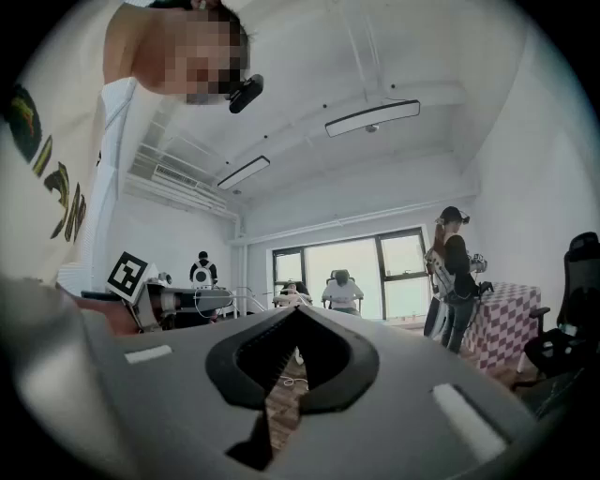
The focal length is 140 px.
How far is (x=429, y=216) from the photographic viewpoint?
2323mm

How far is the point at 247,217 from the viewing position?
4.176 meters

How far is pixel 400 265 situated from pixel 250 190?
415.2 cm

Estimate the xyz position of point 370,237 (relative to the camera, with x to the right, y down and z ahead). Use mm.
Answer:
(1610, 2, 3019)

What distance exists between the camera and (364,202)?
8.995 feet

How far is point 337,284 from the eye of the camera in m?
2.299

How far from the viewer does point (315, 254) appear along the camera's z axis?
3.509 metres

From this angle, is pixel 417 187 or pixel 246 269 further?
pixel 246 269

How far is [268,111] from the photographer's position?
1789mm

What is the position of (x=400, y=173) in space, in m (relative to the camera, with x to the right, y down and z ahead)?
(2.139, -1.351, 2.487)

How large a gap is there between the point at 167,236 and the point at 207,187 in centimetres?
158.4

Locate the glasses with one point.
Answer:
(247, 296)

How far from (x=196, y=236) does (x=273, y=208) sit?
7.180ft

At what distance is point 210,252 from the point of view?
3.493 metres

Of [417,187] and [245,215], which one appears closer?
[417,187]

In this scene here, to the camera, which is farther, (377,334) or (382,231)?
(382,231)

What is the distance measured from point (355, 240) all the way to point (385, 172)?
65.85 inches

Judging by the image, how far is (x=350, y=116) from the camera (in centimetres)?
141.7
